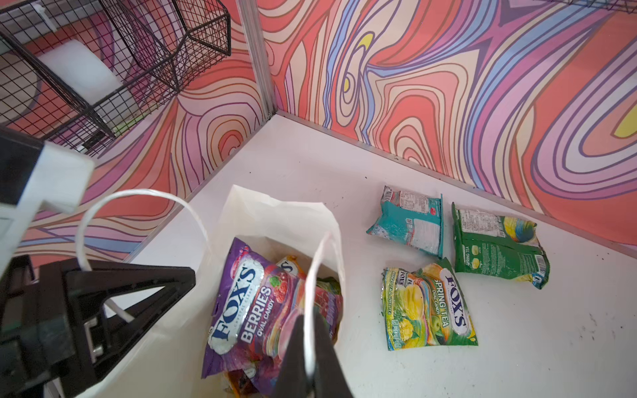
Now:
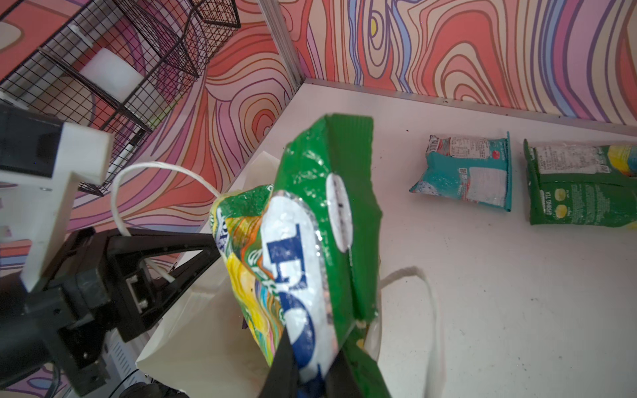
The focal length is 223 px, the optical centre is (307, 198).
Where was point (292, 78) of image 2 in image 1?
[265, 106]
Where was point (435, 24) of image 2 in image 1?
[395, 97]
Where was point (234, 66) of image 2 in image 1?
[210, 84]
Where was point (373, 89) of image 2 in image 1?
[339, 134]
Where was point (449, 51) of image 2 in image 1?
[403, 120]
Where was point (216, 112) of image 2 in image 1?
[184, 124]
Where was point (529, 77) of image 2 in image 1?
[456, 154]
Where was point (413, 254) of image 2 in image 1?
[366, 290]
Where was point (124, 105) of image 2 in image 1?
[94, 108]
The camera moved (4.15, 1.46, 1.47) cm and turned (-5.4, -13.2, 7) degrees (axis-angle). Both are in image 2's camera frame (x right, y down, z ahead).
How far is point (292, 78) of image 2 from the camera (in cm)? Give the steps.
Match in image 1: (265, 106)
Lens distortion: small, but non-square pixels can throw off triangulation
Depth ≈ 73.0 cm
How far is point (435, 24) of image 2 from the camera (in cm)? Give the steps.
Match in image 1: (395, 97)
Lens distortion: small, but non-square pixels can throw off triangulation
Depth ≈ 42.9 cm
